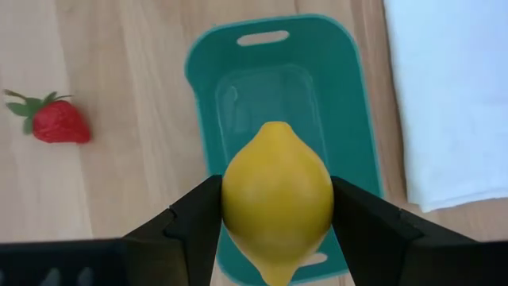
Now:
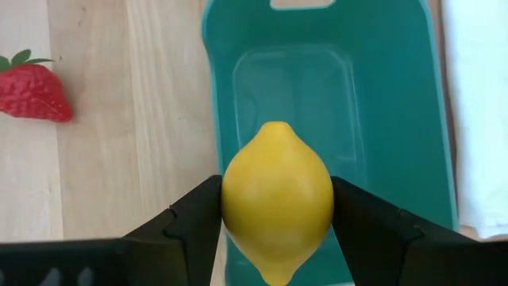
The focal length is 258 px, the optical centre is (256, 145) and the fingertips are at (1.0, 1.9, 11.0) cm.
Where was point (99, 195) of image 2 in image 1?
[117, 198]
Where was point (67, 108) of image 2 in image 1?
[85, 132]
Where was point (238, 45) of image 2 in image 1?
[218, 73]
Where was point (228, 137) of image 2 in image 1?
[214, 145]
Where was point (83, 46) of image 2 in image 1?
[94, 81]
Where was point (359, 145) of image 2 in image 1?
[322, 146]
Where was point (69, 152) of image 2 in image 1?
[89, 164]
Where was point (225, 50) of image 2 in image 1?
[207, 78]
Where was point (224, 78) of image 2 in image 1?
[207, 99]
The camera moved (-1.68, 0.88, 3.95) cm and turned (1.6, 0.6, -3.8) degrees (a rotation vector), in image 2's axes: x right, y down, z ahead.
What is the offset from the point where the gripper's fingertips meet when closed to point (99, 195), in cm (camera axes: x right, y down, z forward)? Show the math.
Same point in image 1: (117, 198)
Lens distortion: small
Without the rotation = (117, 198) rotated by (-1.6, -0.6, 3.8) degrees = (109, 196)
Disparity in x = 109 - 99 = 10 px
Pixels from centre = 109 - 256 = -147 px
Depth = (focal length * move right - pixels from centre * move ahead) / disparity = (258 * (-1.68) - (-147) * 3.95) / 10 = (-433.44 - (-580.65)) / 10 = 147.21 / 10 = 14.7 cm
Right of the camera = (x - centre x) * depth / focal length = (99 - 256) * 14.7 / 258 = -8.9 cm
Down from the camera = (y - centre y) * depth / focal length = (195 - 145) * 14.7 / 258 = 2.8 cm
Offset = (right, down, depth) - fingertips = (-8.9, 2.8, 14.7) - (1.0, 1.9, 11.0) = (-9.9, 0.9, 3.7) cm
Between the fingers? no
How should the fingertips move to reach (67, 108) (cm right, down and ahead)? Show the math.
Same point in image 1: (85, 132)
Lens distortion: small
Without the rotation = (85, 132) rotated by (-1.6, -0.6, 3.8) degrees = (82, 128)
Disparity in y = 128 - 108 = 20 px
Pixels from centre = 128 - 145 = -17 px
Depth = (focal length * move down - pixels from centre * move ahead) / disparity = (258 * 0.88 - (-17) * 3.95) / 20 = (227.04 - (-67.15)) / 20 = 294.19 / 20 = 14.7 cm
Right of the camera = (x - centre x) * depth / focal length = (67 - 256) * 14.7 / 258 = -10.8 cm
Down from the camera = (y - centre y) * depth / focal length = (108 - 145) * 14.7 / 258 = -2.1 cm
Offset = (right, down, depth) - fingertips = (-10.8, -2.1, 14.7) - (1.0, 1.9, 11.0) = (-11.8, -4.0, 3.7) cm
Between the fingers? no
